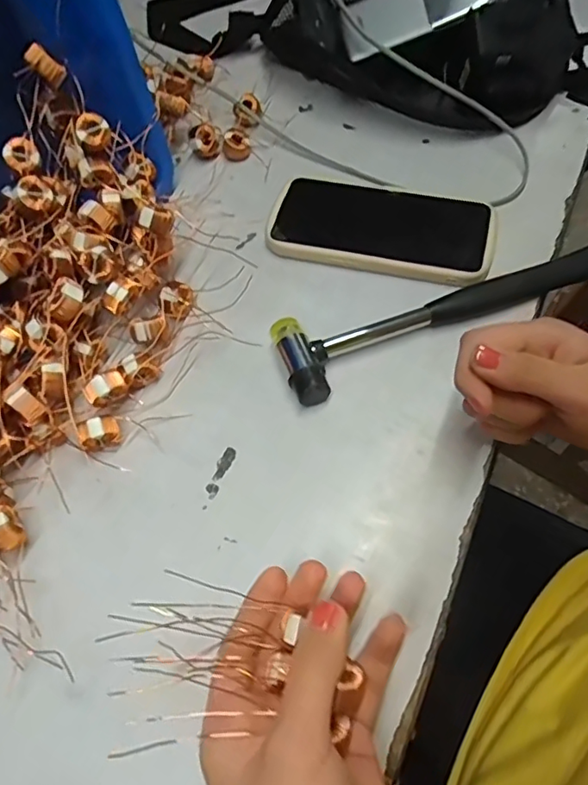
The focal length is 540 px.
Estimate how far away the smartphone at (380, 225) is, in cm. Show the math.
Edges: (270, 216), (494, 248)
Physical size across the view ≈ 17.4 cm
Size in the image = sqrt((494 - 270)^2 + (248 - 216)^2) = 226 px
Depth = focal length * physical size / size in the image = 540 * 17.4 / 226 = 41.6 cm
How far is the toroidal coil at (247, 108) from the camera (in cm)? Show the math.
Edges: (247, 92), (247, 128)
Physical size across the view ≈ 3.2 cm
Size in the image = 128 - 92 = 36 px
Depth = focal length * physical size / size in the image = 540 * 3.2 / 36 = 48.0 cm
